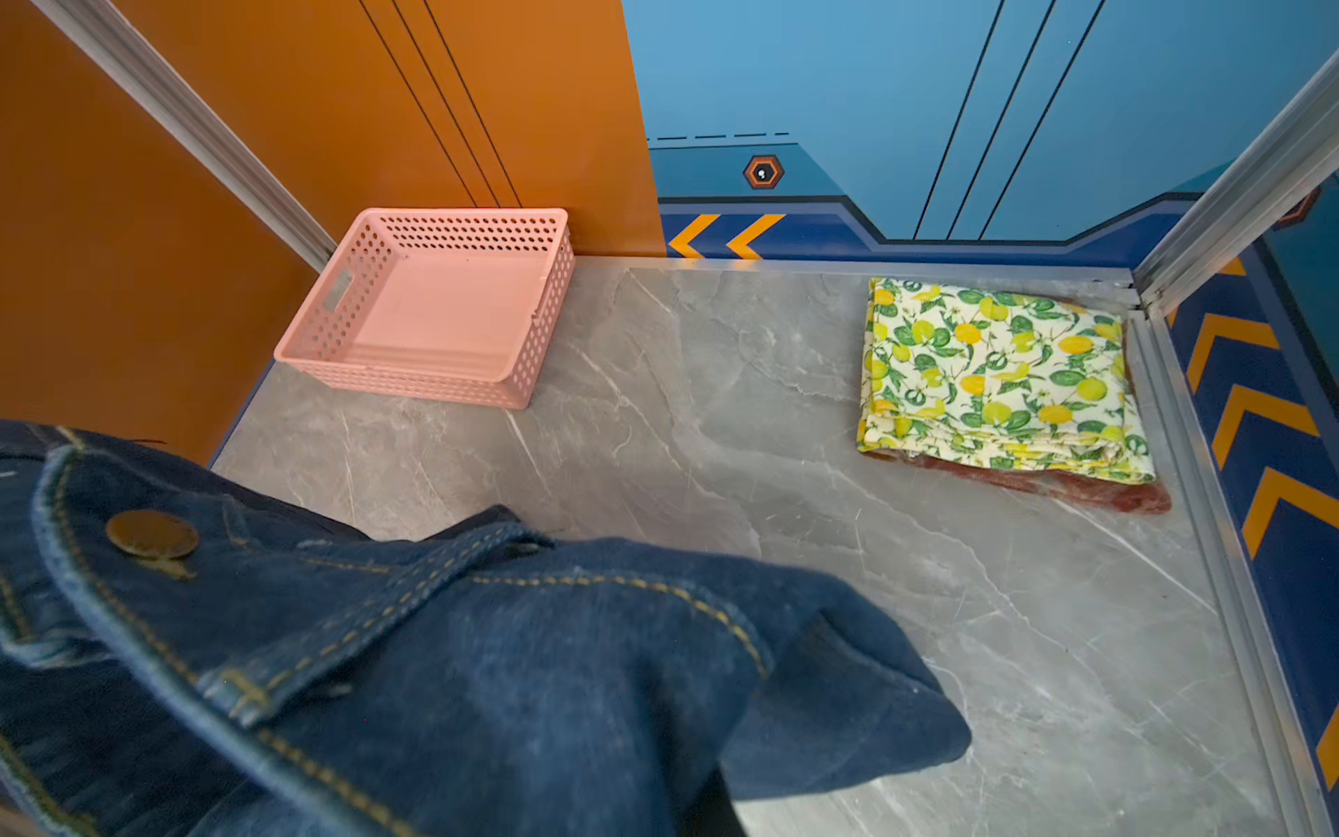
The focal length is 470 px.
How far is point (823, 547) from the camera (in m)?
0.460
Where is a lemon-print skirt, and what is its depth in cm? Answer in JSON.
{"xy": [992, 381], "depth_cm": 44.1}
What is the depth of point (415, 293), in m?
0.717
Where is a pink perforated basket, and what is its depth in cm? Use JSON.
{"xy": [434, 300], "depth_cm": 70.4}
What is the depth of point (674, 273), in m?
0.652
